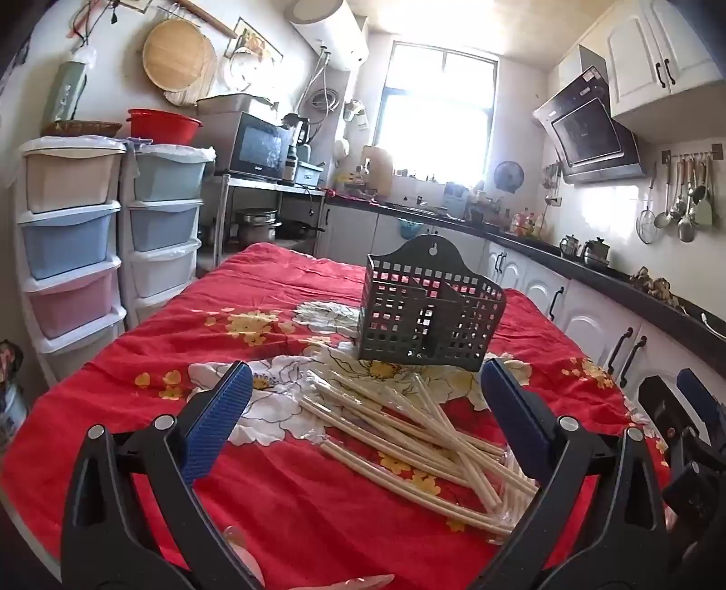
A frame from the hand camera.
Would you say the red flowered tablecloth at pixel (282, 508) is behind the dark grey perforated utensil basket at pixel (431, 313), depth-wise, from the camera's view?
Nope.
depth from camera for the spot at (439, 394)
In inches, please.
11.4 inches.
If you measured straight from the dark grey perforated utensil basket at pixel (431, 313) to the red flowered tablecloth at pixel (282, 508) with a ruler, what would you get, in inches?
10.4 inches.
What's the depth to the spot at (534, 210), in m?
2.161 metres.
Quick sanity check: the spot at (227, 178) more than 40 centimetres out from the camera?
Yep.
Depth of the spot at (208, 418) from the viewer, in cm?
7.0 centimetres.
